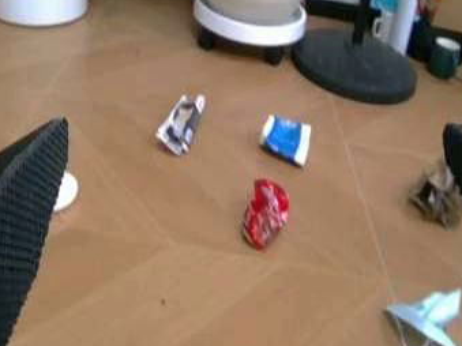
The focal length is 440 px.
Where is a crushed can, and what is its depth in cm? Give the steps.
Position in the image: (266, 213)
Opposite edges: (247, 209), (287, 222)
Span in the image = sqrt((287 - 247)^2 + (222 - 209)^2) = 42 px
Real span: about 8.2 cm
Depth = focal length * real span / span in the image = 440 * 8.2 / 42 = 85.9 cm
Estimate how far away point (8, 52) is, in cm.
130.2
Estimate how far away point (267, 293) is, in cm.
75.9
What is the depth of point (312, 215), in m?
0.926
